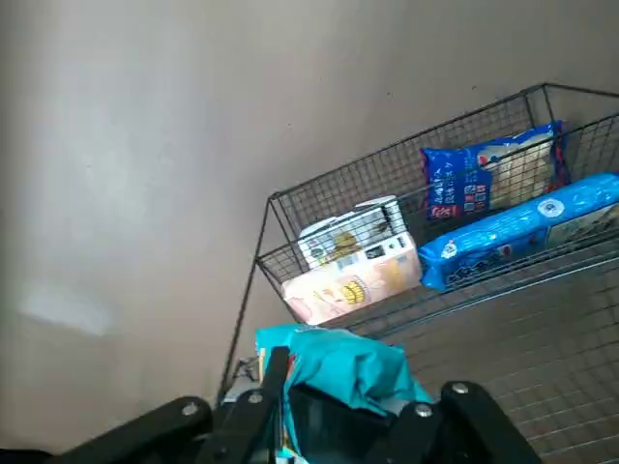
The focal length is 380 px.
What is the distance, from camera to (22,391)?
751 millimetres

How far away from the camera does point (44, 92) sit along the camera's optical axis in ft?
1.987

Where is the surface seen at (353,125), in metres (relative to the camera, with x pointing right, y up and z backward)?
(0.065, 0.166, -0.571)

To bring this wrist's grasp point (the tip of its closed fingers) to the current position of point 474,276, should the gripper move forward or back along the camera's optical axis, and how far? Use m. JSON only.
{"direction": "forward", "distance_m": 0.262}

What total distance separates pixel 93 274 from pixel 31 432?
40.0 cm

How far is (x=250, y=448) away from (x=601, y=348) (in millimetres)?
726

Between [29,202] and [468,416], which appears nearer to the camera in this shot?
[468,416]

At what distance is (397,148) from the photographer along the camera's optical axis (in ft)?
1.877

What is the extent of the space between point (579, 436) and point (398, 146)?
59.7 centimetres

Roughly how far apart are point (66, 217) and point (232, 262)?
306 millimetres

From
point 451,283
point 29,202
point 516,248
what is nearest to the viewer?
point 516,248

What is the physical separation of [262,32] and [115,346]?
61.4 centimetres

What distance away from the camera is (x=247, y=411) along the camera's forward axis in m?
0.101

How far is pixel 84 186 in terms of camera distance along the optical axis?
63.6 cm

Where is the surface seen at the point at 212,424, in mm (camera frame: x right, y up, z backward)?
(-27, -53, -103)

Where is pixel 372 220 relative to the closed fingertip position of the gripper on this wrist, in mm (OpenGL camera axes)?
(97, 73, -380)

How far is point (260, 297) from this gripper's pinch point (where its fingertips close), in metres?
0.504

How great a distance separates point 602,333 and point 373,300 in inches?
17.04

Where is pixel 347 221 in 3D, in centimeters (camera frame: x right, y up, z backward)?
(5.3, 1.7, -54.3)

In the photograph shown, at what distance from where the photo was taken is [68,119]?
61.2cm

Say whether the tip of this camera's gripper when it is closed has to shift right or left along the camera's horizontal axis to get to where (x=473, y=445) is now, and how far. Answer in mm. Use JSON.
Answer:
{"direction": "right", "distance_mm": 48}

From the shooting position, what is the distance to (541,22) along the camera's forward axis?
51.5 cm

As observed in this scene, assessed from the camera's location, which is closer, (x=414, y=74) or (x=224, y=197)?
(x=414, y=74)

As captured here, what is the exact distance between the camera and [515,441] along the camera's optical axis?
3.36 inches

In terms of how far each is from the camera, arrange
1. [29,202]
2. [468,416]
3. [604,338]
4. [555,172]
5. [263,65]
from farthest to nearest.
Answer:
[29,202] → [604,338] → [263,65] → [555,172] → [468,416]

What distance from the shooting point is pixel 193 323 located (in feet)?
2.223
